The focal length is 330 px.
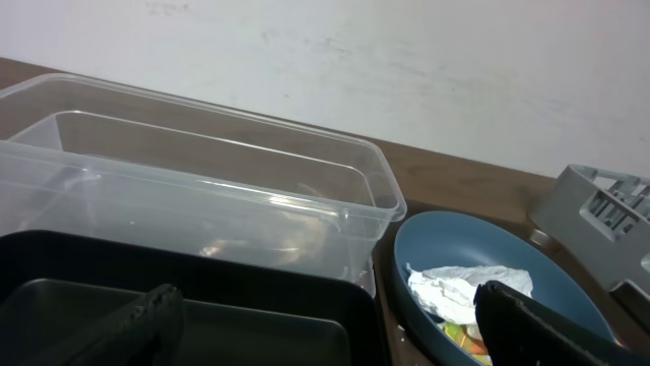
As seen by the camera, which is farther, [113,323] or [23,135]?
[23,135]

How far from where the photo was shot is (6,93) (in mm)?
252

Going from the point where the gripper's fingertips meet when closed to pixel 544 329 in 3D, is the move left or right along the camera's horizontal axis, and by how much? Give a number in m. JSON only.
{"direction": "right", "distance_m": 0.046}

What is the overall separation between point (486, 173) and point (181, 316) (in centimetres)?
64.4

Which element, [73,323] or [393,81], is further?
[393,81]

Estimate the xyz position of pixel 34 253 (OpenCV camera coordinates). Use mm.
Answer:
(-207, 49, 230)

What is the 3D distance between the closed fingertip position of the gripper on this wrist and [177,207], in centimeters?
17.6

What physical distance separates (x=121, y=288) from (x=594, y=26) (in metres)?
0.757

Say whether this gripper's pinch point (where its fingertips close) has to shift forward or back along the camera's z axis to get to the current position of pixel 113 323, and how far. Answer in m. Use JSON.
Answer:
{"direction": "back", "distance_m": 0.029}

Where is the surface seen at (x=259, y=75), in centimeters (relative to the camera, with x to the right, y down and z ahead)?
(-11.4, -18.0, 55.1)

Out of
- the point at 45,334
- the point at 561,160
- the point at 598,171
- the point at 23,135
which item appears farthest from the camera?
the point at 561,160

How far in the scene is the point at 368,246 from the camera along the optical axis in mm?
271

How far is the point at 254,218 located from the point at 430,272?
0.187 meters

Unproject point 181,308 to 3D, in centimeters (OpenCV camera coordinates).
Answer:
(-4.3, 3.6, 9.6)

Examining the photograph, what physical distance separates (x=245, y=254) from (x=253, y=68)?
378 millimetres

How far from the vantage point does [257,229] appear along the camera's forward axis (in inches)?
9.83

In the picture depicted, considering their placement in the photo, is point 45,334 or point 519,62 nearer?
point 45,334

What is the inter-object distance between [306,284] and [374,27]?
0.431 meters

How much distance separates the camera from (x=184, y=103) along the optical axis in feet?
1.064

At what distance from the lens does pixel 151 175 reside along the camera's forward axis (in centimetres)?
21.5

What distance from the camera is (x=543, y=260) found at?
35.2cm

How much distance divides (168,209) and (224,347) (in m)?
0.106

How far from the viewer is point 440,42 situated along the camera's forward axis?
1.782 feet

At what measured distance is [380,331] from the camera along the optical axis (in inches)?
9.23

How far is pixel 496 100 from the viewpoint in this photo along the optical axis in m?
0.602

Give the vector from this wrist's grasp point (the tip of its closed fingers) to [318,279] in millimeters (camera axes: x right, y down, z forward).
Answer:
(-6, 41, 163)

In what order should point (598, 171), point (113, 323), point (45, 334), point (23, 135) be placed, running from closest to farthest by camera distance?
point (113, 323), point (45, 334), point (23, 135), point (598, 171)
